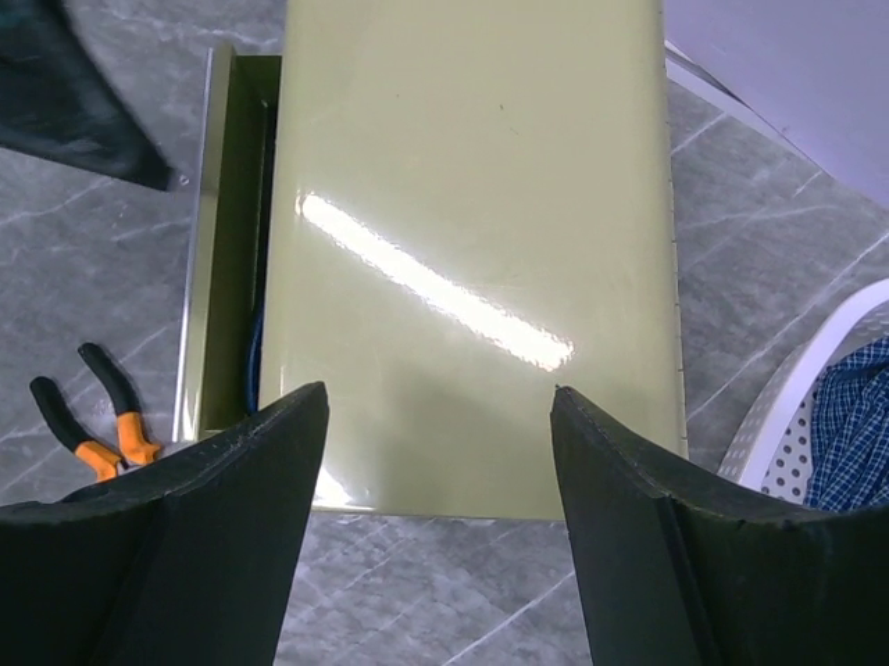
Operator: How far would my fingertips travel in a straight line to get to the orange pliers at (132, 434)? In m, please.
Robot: About 0.296 m.
